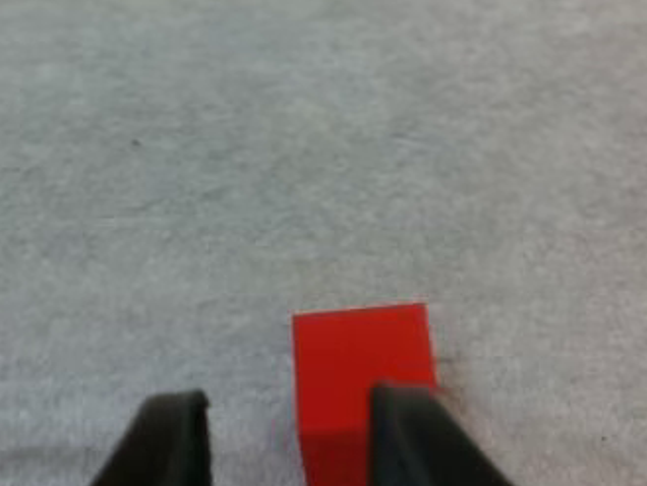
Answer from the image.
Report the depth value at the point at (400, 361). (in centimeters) That's 34.1cm.
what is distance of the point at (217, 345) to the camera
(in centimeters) Maybe 39.5cm.
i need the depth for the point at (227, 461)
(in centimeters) I'd estimate 36.9cm.
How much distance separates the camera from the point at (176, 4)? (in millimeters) About 504mm.
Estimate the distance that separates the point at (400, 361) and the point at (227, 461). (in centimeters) About 6.7cm, straight-line.
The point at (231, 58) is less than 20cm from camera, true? No.
